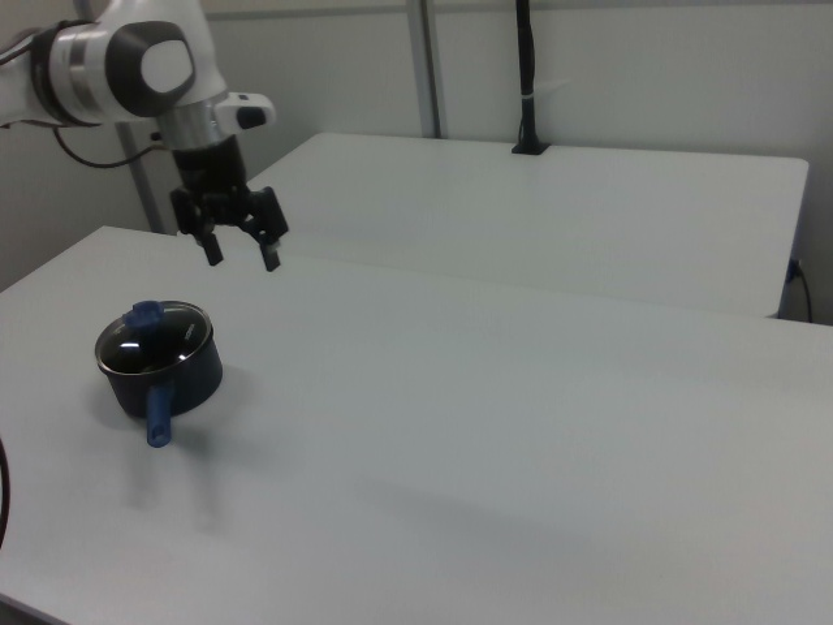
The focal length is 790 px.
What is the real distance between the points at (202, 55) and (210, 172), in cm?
12.7
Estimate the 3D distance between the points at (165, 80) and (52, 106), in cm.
11.8
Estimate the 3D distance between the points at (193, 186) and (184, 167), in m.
0.024
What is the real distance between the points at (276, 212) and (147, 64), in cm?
23.0
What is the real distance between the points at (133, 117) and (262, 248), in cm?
22.4
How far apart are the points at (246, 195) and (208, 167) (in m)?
0.055
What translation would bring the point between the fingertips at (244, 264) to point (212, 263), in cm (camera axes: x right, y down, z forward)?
-4.2, -0.2, 1.2
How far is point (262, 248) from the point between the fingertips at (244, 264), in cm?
6.0
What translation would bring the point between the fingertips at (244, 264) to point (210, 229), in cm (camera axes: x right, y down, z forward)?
-4.4, -4.5, 0.4
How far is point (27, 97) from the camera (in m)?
0.783
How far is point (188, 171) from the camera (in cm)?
89.7
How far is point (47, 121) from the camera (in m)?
0.811
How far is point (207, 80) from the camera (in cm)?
85.6
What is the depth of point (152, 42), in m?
0.761
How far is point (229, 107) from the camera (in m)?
0.873
